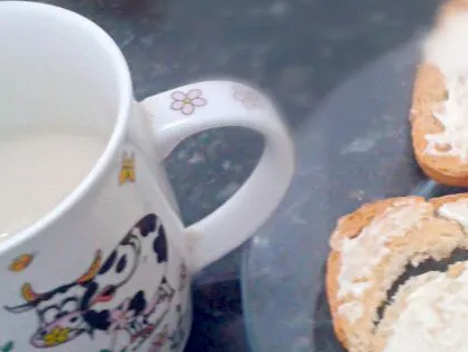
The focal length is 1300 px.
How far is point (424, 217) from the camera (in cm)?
42.3
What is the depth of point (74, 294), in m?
0.342
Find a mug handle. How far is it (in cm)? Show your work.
Location: (259, 183)
Edge pixels: (208, 82), (246, 240)
Apparent size = √((246 − 208)² + (240 − 82)²) = 163 px
Actual size ≈ 4.6 cm
Depth = focal length × actual size / apparent size = 1300 × 4.6 / 163 = 36.7 cm
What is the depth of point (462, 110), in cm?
45.0
